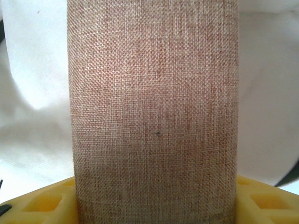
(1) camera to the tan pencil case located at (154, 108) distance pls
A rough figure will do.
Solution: about 0.06 m
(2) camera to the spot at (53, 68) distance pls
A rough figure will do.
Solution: about 0.17 m
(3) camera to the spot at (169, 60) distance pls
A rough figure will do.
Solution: about 0.06 m
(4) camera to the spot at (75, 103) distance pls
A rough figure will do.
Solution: about 0.07 m
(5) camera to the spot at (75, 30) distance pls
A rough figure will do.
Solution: about 0.07 m
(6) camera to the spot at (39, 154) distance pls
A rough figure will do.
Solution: about 0.19 m
